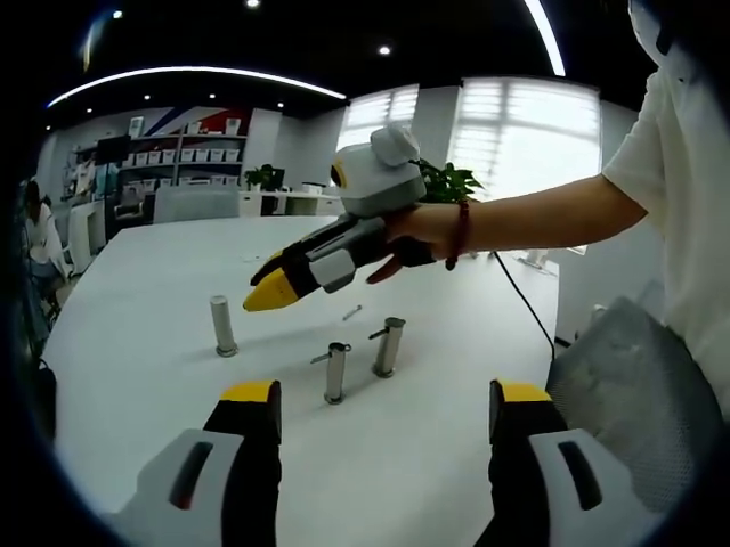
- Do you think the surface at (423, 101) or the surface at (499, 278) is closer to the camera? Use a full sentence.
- Comparing the surface at (423, 101) with the surface at (499, 278), the nearer to the camera is the surface at (499, 278).
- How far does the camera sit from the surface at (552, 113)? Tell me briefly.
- The surface at (552, 113) sits 62.1 inches from the camera.
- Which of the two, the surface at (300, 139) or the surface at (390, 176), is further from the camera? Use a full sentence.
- Of the surface at (300, 139) and the surface at (390, 176), the more distant from the viewpoint is the surface at (300, 139).
